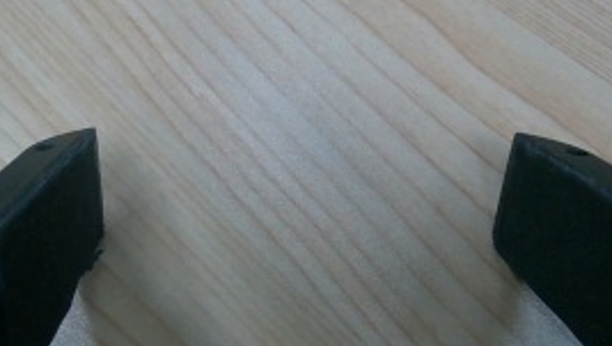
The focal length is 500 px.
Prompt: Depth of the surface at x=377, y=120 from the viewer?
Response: Approx. 4.6 in

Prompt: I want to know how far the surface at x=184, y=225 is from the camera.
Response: Approx. 4.0 in

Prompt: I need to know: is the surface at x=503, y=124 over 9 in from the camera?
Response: Nope

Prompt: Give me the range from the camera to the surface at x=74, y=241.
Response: Approx. 3.0 in

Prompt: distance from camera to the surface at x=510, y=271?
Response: Approx. 4.2 in

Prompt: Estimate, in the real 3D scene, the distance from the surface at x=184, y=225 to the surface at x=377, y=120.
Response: Approx. 1.9 in

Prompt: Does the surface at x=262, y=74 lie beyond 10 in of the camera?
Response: Nope

